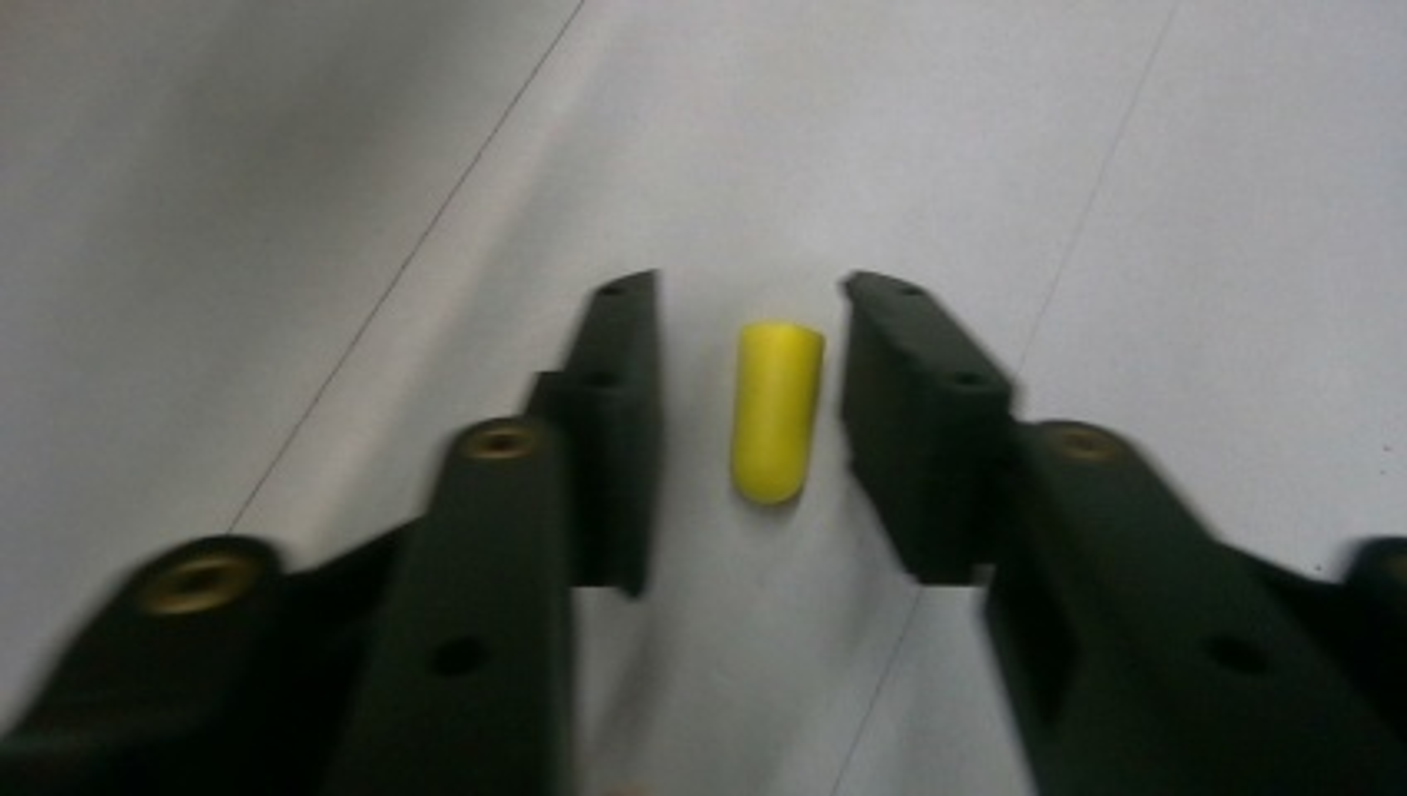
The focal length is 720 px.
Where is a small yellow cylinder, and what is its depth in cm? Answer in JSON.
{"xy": [774, 409], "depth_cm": 9.6}
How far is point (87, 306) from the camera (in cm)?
10.7
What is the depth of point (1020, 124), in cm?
12.0
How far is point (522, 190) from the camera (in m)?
0.114
